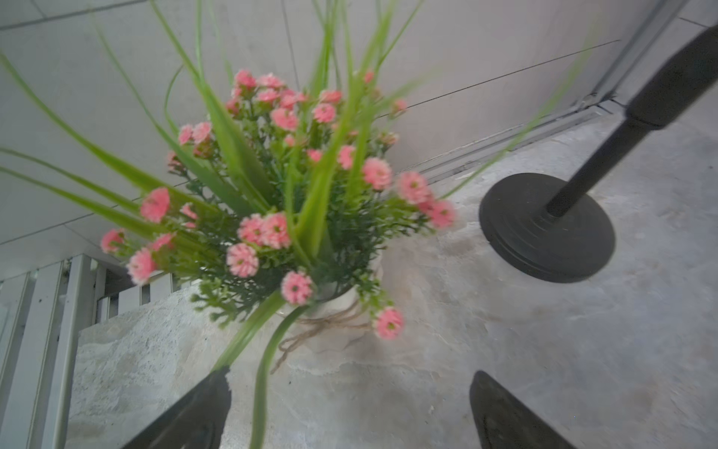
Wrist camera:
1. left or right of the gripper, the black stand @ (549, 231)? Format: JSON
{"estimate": "right"}
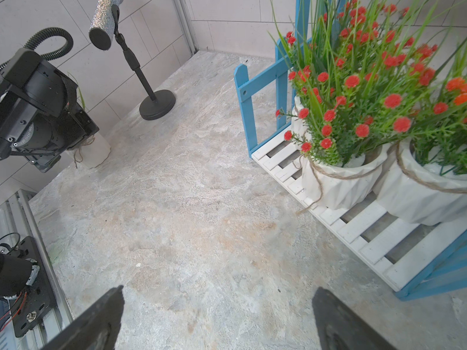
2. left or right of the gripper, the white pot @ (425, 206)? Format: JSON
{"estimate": "right"}
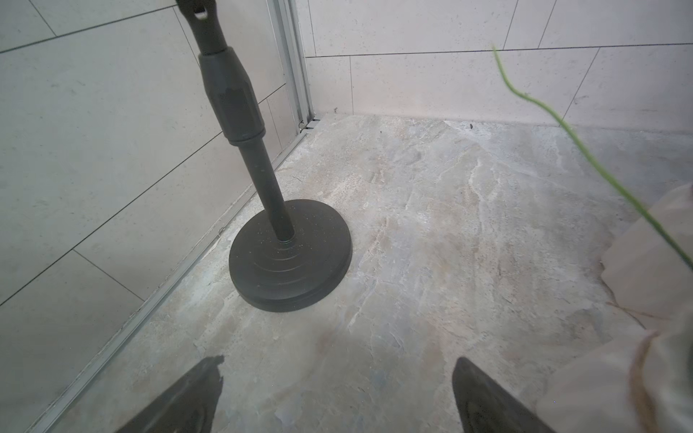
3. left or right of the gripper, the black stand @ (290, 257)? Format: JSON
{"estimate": "left"}
